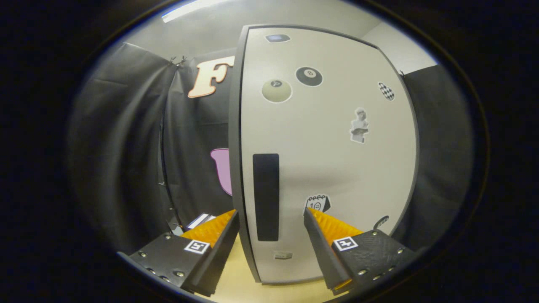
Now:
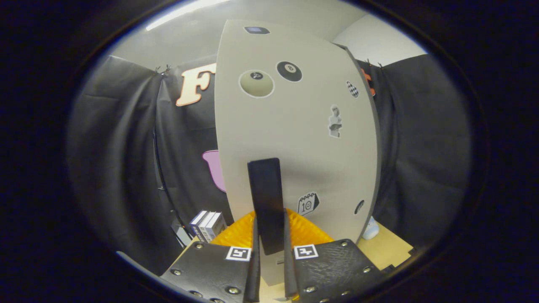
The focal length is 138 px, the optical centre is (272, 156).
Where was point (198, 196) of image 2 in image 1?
[201, 197]
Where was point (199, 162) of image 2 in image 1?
[207, 159]
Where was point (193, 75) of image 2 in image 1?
[209, 67]
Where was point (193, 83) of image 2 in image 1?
[209, 75]
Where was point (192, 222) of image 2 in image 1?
[191, 223]
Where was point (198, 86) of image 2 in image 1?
[213, 78]
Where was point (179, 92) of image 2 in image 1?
[193, 83]
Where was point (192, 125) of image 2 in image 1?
[203, 119]
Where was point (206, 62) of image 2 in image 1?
[224, 55]
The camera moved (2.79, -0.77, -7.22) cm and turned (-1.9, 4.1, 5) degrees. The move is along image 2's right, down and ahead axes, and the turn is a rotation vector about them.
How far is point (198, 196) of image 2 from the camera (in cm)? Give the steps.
Match in image 1: (201, 197)
Lens distortion: too large to triangulate
Estimated depth ~ 73.2 cm
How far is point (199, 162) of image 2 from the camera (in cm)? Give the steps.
Match in image 1: (207, 159)
Lens distortion: too large to triangulate
Estimated depth ~ 71.5 cm
